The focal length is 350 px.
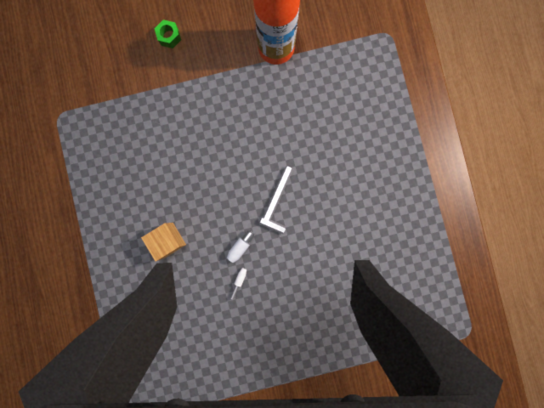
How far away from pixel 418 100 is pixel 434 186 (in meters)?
0.10

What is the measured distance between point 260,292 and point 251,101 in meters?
0.23

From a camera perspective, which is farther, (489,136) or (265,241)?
(489,136)

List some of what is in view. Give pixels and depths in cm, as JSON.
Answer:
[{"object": "bottle", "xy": [276, 29], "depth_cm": 34.5}, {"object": "block", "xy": [163, 240], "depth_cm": 38.4}, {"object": "hex key", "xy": [274, 201], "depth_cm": 40.8}, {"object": "nut", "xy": [166, 28], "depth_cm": 42.1}, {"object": "plug", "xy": [239, 281], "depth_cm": 40.4}]

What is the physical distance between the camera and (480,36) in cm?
137.2

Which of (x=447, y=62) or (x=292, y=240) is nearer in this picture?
(x=292, y=240)

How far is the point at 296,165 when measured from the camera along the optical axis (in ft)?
1.37

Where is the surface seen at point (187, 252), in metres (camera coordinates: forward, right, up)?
(0.414, -0.101, -0.057)

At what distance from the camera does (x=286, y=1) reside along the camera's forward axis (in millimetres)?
312

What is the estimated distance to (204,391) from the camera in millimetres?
407

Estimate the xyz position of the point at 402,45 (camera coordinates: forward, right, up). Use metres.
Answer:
(0.424, 0.159, 0.193)

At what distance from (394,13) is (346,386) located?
45.1cm

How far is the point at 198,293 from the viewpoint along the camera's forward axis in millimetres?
412

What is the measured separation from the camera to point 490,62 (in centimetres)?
136.7

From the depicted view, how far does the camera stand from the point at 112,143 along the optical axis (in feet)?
1.38

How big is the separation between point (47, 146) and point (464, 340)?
21.58 inches

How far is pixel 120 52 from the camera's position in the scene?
0.43m

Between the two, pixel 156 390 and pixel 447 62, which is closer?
pixel 156 390
